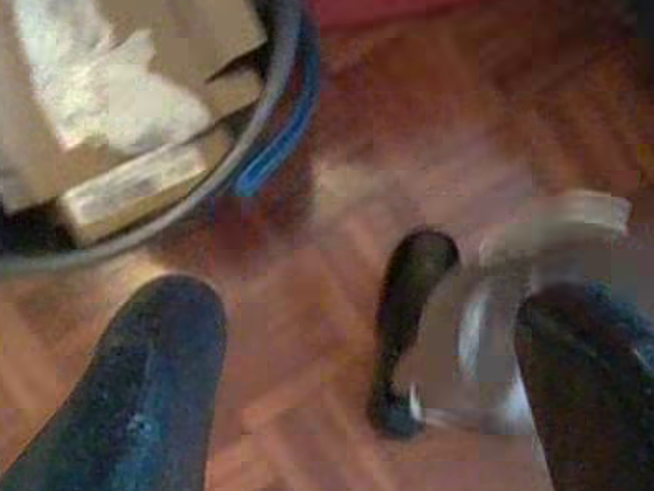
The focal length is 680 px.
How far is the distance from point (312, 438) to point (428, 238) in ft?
0.715

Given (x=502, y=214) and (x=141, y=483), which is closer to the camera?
(x=141, y=483)

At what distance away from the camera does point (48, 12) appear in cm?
49.0

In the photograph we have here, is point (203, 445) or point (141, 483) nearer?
point (141, 483)

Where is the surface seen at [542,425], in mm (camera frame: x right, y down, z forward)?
(31, 26, 96)

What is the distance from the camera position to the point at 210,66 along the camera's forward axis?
45.5cm

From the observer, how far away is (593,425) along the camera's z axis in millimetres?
78

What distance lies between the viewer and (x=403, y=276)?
607 mm

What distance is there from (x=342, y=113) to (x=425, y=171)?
0.095 metres

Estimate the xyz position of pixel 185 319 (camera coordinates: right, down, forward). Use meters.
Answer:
(-0.018, 0.010, 0.085)

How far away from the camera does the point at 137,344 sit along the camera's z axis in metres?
0.075

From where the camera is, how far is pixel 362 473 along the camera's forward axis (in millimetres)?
625

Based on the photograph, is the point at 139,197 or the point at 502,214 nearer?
the point at 139,197

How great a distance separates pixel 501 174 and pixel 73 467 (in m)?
0.611

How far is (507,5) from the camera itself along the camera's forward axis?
2.087 feet

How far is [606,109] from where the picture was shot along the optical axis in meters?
0.639

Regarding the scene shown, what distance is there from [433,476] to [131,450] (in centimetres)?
61.0

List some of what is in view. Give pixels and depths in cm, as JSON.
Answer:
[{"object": "dark bin", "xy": [273, 63], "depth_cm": 42.1}]
